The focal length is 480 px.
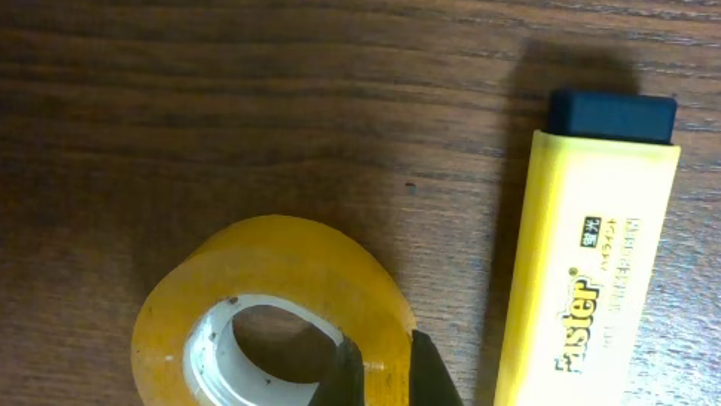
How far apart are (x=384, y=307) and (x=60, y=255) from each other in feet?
0.257

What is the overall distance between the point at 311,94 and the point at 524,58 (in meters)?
0.044

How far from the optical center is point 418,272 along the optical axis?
0.353 ft

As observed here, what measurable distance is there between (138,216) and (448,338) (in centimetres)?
7.5

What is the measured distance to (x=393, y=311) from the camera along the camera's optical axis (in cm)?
9.4

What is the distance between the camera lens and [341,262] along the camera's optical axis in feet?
0.311

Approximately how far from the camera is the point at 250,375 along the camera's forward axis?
4.53 inches

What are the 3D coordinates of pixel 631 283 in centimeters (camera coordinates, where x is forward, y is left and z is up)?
(8.9, -5.2, -1.5)

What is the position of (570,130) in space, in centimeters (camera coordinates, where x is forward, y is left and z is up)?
(8.5, -3.8, 1.3)

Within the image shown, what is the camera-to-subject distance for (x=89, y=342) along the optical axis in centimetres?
12.2

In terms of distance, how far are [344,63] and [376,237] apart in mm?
38

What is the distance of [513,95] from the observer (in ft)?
0.314

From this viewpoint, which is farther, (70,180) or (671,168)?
(70,180)

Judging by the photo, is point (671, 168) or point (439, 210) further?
point (439, 210)

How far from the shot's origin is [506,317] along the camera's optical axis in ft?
0.355

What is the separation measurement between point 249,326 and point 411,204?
0.158 feet

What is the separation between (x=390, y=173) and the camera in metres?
0.103

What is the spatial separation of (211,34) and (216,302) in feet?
0.176

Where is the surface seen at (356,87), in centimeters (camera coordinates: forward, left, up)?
(9.9, 0.1, 2.4)

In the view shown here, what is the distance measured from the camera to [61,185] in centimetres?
11.1

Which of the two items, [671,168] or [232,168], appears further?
[232,168]
